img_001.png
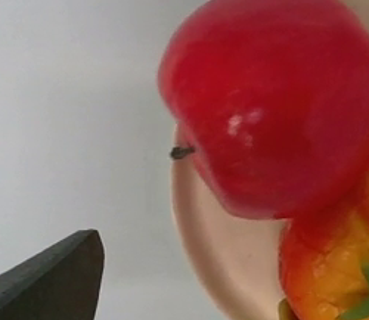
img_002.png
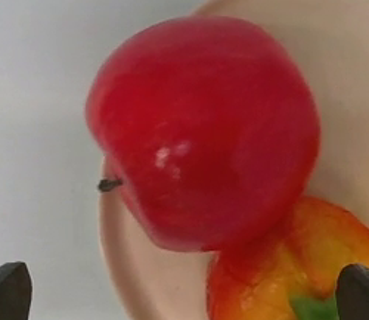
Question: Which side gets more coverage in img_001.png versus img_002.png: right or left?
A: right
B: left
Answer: B

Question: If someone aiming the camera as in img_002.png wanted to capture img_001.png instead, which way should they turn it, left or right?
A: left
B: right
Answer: A

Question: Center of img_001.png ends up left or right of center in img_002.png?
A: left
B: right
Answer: A

